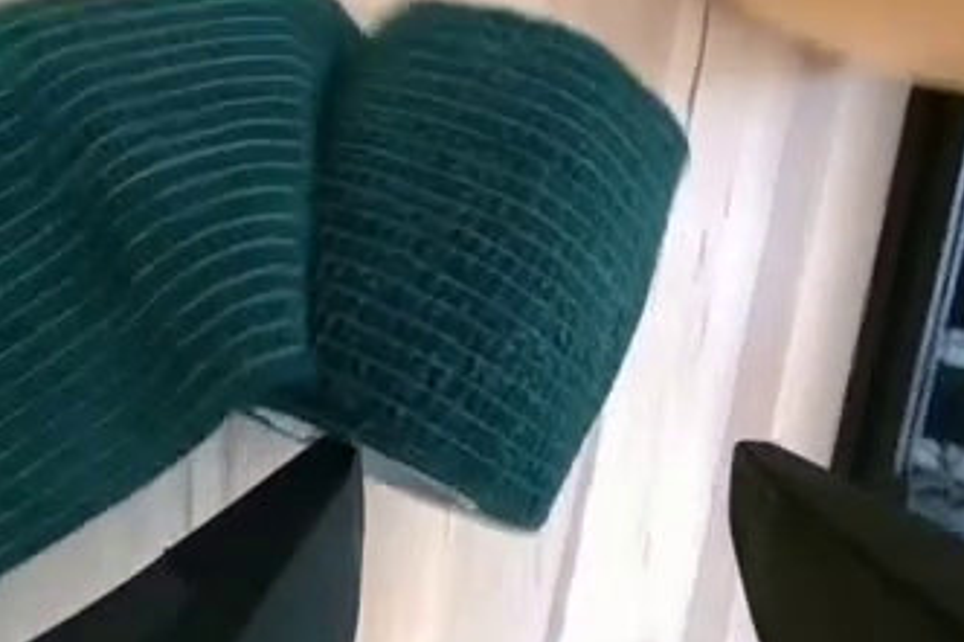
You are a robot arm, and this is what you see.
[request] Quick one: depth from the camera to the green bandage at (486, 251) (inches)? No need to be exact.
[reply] Around 4 in
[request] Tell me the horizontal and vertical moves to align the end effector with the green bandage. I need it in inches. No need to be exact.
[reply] 0 in to the left, 1 in up
